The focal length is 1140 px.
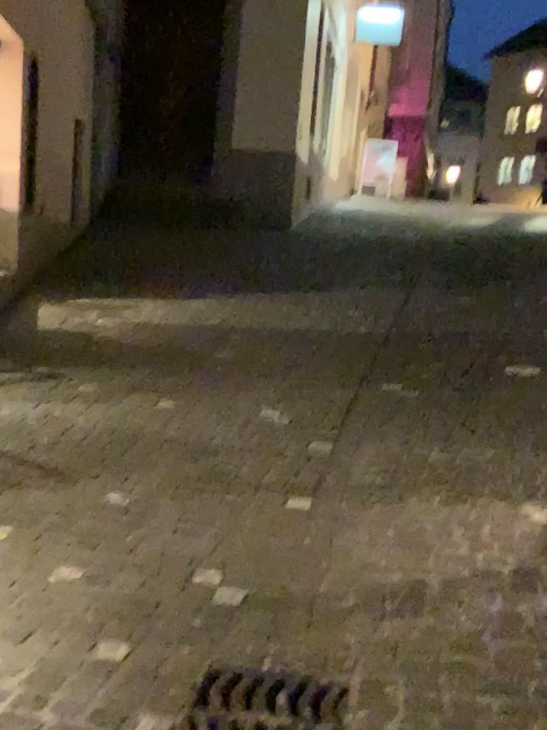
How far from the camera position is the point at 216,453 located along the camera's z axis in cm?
452

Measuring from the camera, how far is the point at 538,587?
3.35 meters

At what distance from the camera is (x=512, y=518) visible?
392 centimetres

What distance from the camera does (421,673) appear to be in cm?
284

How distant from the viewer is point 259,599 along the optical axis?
3270 millimetres

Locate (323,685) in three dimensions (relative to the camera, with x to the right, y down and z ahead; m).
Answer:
(0.13, 0.79, 2.79)

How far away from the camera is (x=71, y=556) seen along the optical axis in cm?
344

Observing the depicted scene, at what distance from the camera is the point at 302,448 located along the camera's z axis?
4622 mm

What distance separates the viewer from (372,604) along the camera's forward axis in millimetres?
3260

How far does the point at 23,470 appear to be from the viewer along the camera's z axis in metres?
4.15
